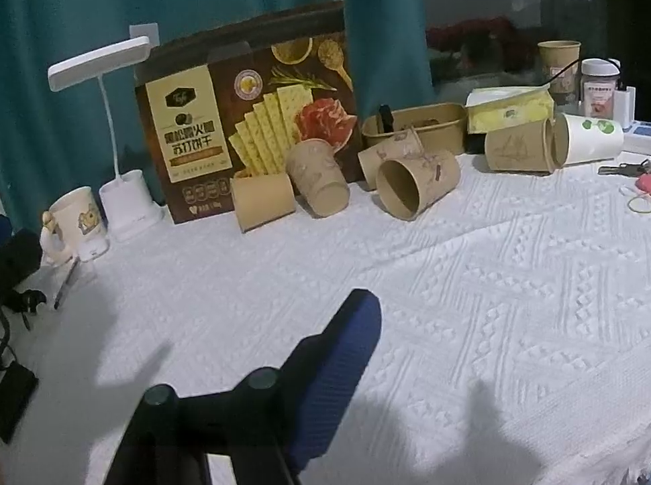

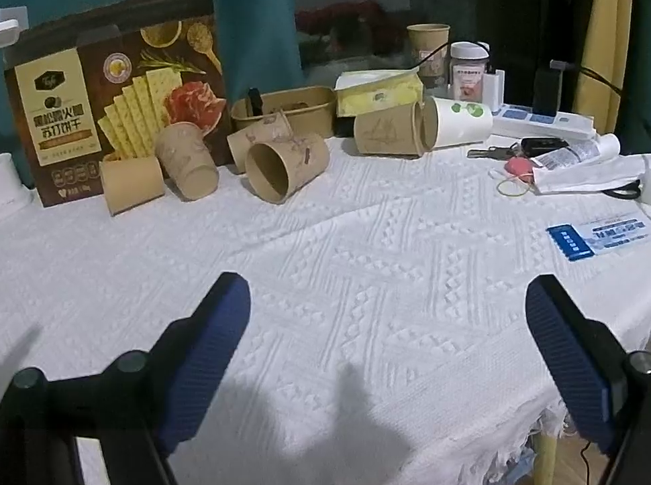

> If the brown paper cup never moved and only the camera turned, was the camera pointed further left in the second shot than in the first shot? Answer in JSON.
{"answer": "no"}
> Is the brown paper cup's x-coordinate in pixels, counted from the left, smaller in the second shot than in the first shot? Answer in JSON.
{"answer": "yes"}
